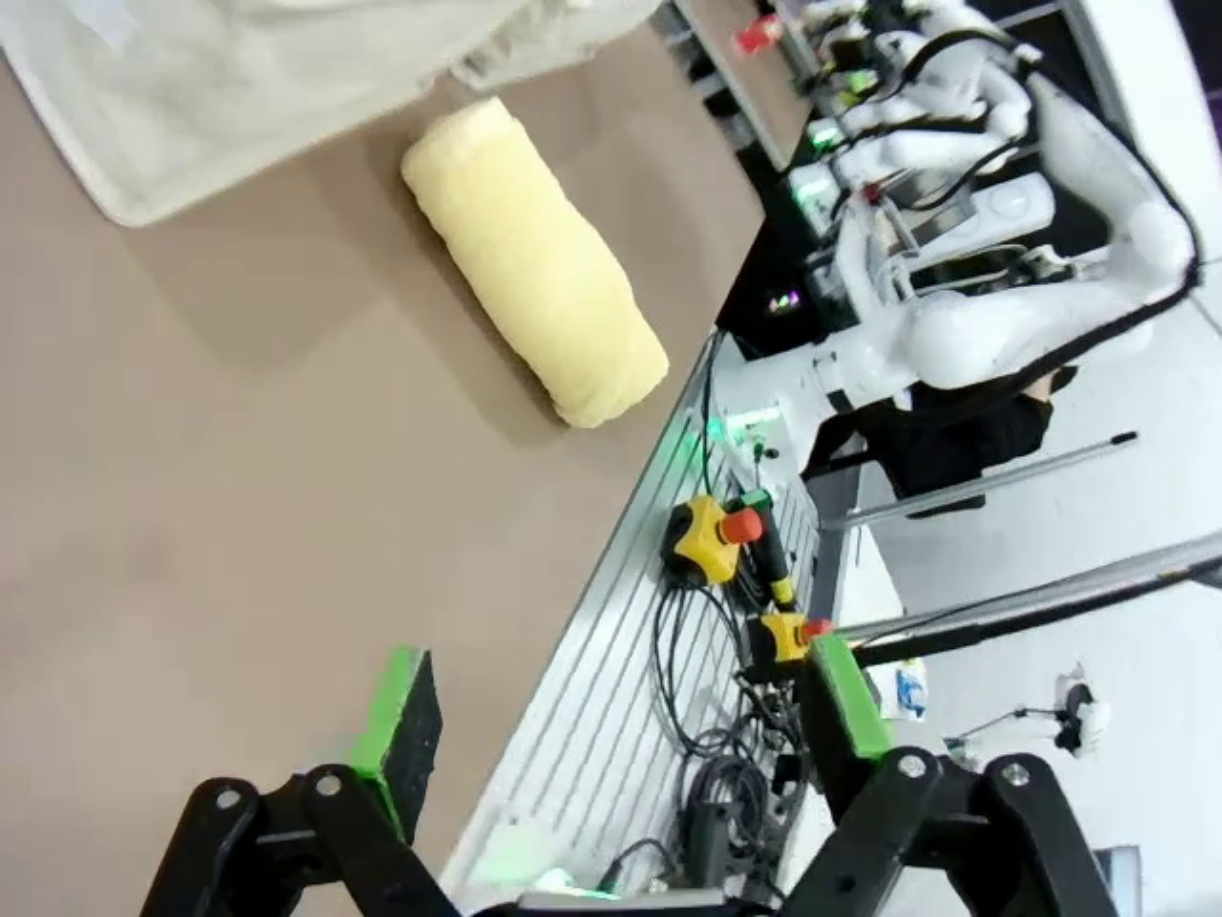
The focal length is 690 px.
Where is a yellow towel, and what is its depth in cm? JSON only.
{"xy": [541, 268], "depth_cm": 39.1}
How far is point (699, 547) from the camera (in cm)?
76.1
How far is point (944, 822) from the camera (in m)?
0.093
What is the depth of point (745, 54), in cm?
192.3
